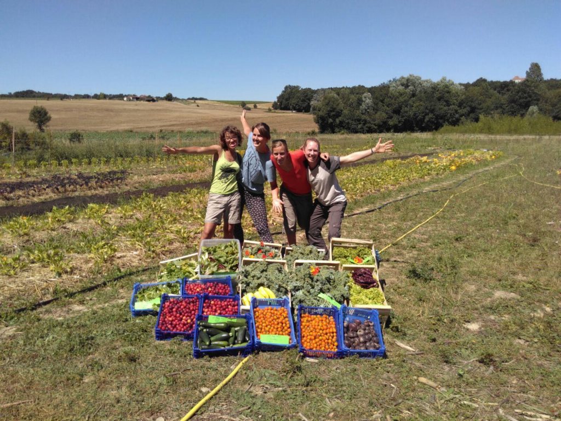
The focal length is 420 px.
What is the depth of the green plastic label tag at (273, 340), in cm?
443.0
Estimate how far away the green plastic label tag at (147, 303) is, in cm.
515.2
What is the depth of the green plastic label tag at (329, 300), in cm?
504.7
